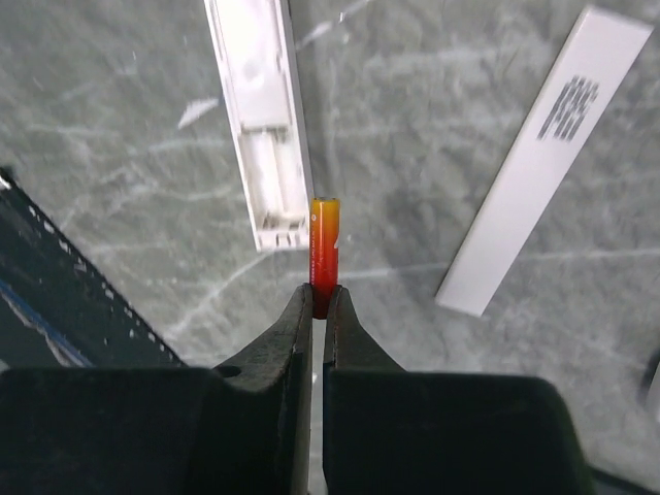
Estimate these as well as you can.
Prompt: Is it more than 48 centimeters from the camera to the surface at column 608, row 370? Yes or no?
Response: No

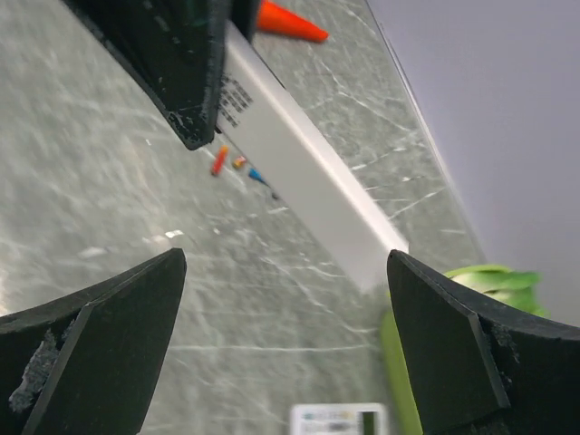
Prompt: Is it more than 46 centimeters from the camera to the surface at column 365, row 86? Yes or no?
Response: Yes

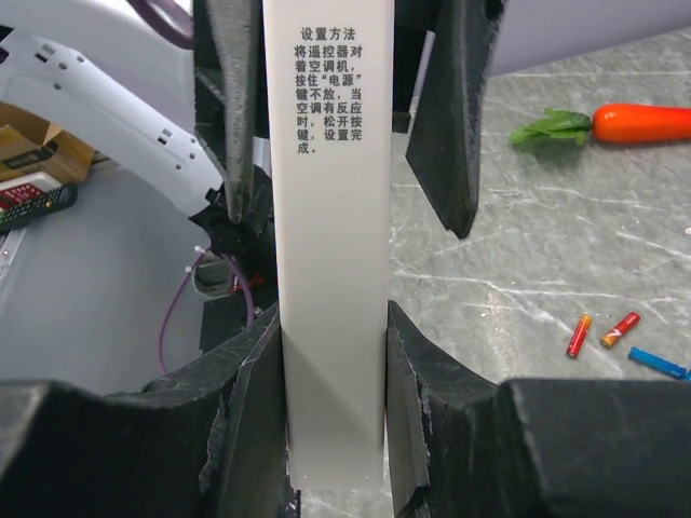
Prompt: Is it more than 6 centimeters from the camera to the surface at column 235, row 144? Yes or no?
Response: Yes

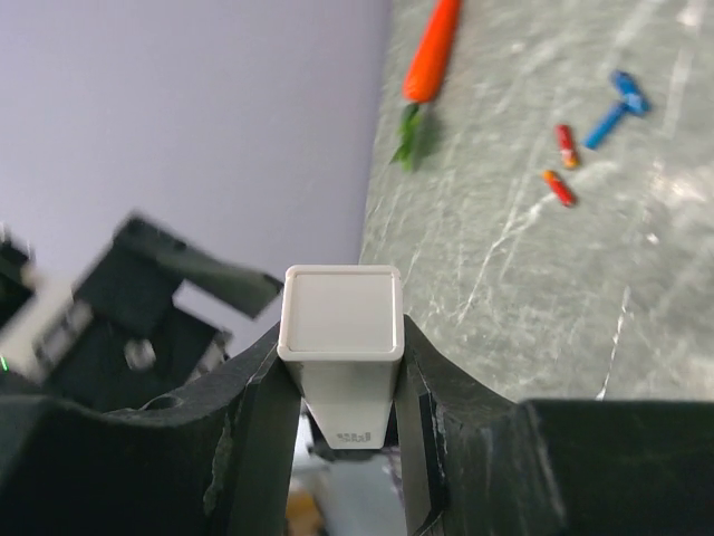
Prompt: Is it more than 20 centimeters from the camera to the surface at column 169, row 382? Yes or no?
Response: Yes

